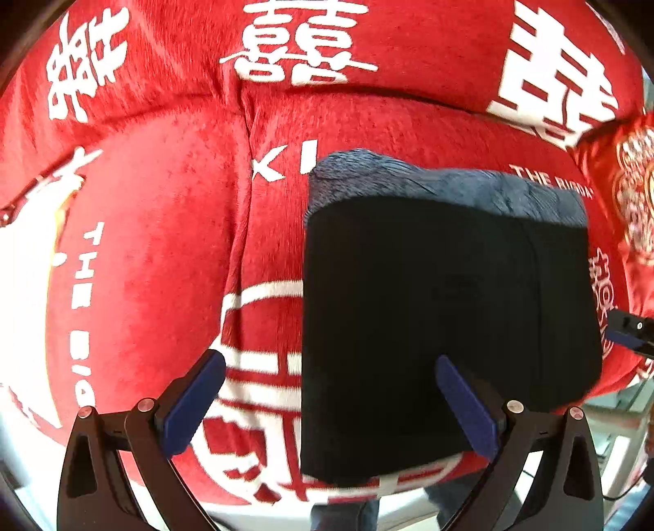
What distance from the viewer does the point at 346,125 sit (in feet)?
0.789

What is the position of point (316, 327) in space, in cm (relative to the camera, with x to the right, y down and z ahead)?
(-0.6, 2.4, 12.2)

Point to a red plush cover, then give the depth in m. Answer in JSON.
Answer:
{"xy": [155, 245], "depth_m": 0.196}

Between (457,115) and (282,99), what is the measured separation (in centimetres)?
23.3

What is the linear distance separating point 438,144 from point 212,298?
0.921 ft

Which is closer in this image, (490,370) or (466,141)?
(490,370)

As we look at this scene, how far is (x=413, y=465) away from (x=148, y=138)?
423 millimetres

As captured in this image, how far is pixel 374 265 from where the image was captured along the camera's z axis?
0.400ft

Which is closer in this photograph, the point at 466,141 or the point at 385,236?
the point at 385,236

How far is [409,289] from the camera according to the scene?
0.119 m

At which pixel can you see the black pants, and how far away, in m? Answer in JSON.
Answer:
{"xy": [446, 319], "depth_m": 0.117}

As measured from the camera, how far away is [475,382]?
78 millimetres

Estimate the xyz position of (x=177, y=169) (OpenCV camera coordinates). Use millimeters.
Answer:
(-167, -120, 222)

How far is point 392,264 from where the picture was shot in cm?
12.2

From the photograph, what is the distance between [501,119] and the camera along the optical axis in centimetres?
26.5

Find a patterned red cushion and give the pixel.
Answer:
[630,184]

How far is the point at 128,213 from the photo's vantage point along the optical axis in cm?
19.7

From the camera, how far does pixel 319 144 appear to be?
0.233 m

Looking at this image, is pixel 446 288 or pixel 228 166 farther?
pixel 228 166

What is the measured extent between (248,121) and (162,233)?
0.578ft
